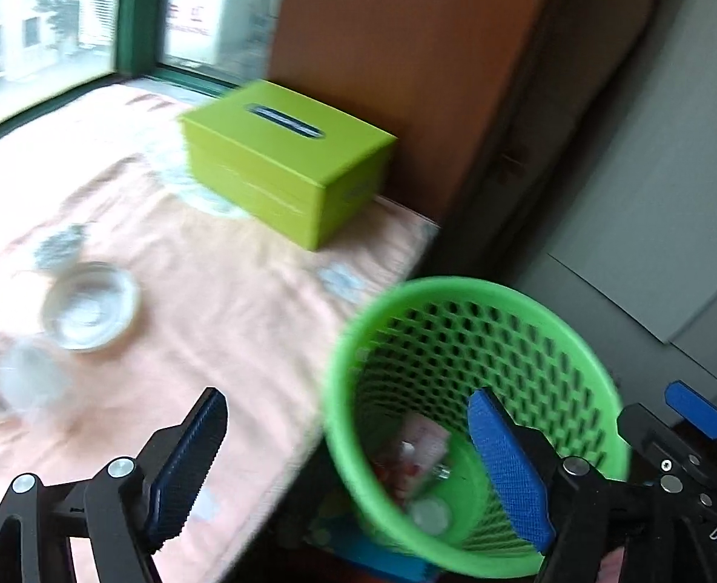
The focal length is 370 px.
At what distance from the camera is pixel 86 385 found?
225 mm

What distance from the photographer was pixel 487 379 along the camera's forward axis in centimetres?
41.0

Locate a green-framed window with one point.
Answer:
(137,4)

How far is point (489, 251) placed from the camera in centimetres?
81.9

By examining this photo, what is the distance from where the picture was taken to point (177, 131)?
0.491m

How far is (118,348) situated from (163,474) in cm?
23.7

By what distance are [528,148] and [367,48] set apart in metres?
0.415

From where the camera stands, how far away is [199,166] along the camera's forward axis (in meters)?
0.395

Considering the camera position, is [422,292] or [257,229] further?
[257,229]

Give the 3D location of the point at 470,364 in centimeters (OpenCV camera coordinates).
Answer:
(13.1, 8.4, 41.4)

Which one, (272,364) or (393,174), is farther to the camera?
(393,174)

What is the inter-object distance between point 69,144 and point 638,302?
1055mm

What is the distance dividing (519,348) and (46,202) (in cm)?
58.0

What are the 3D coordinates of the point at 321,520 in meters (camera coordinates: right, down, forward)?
(-0.043, 0.276, 0.388)

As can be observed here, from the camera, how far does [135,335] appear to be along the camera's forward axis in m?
0.266

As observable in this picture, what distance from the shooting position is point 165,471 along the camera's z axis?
0.070 metres

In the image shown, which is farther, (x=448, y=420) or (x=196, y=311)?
(x=448, y=420)

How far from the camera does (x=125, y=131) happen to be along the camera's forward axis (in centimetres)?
46.3
